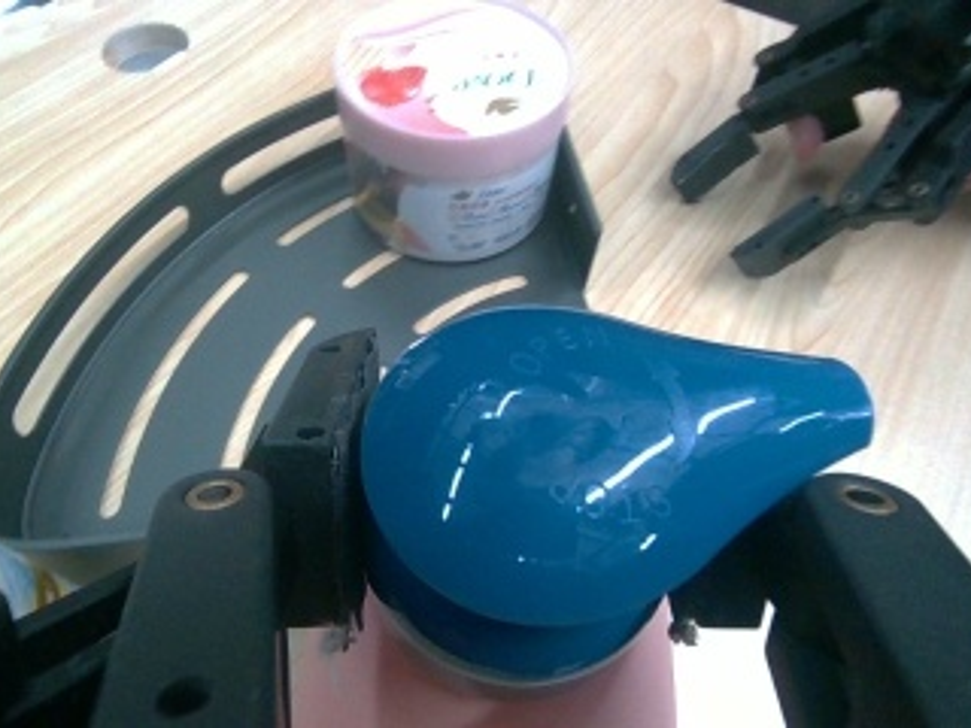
gripper opening for the glossy blue flip cap at (584,444):
46 millimeters.
depth reading for the glossy blue flip cap at (584,444):
73 millimeters.
